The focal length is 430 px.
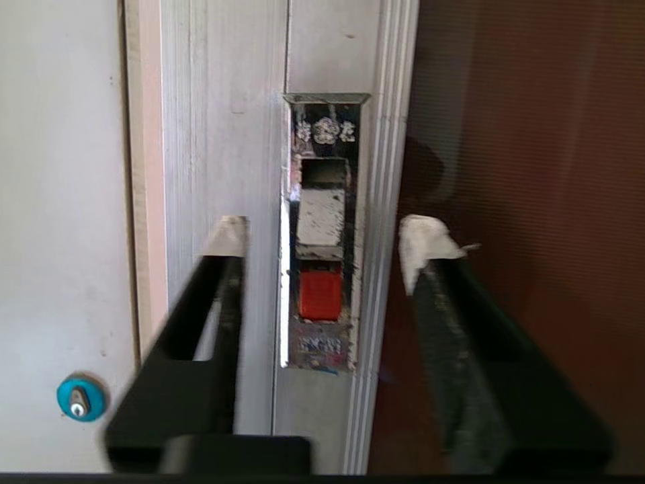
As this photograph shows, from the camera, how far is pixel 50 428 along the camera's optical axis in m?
0.40

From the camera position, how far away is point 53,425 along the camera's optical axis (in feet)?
1.32

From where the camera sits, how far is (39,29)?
12.49 inches

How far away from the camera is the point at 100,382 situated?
0.39 metres

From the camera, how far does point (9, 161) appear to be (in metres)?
0.34

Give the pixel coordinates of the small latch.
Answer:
(320, 232)

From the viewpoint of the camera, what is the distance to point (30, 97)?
32.9cm

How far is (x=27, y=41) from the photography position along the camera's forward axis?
1.047 feet

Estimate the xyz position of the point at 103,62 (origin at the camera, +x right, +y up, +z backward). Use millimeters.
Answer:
(-176, 144, -330)

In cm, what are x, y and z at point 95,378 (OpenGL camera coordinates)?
(-21.6, -12.9, -39.1)

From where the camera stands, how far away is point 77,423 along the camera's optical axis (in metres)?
0.41
